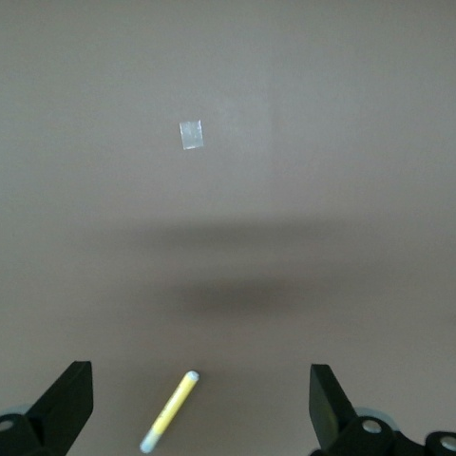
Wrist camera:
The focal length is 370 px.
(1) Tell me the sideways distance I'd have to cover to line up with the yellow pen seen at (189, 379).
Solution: Left 3.6 centimeters
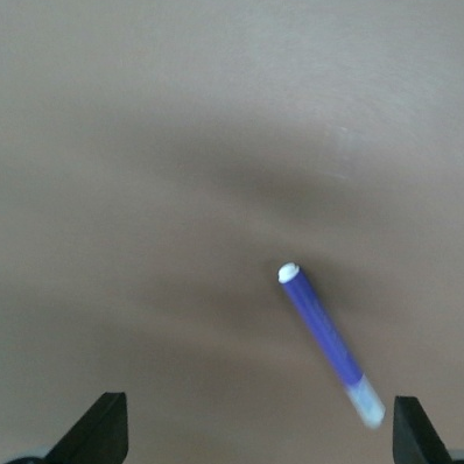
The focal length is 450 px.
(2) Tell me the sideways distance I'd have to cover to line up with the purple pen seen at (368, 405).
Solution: Right 6.7 centimeters
